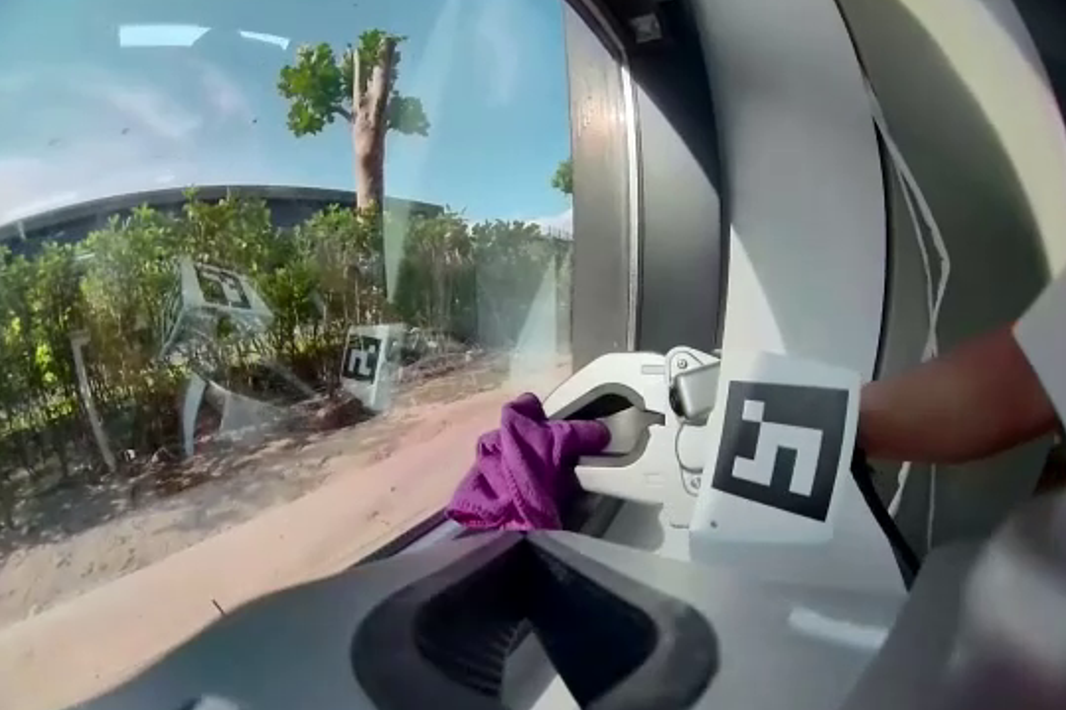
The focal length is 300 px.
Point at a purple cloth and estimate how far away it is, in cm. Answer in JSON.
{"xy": [526, 468], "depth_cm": 17.6}
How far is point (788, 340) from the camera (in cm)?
33.1
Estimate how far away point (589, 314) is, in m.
0.51
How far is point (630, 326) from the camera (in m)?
0.43
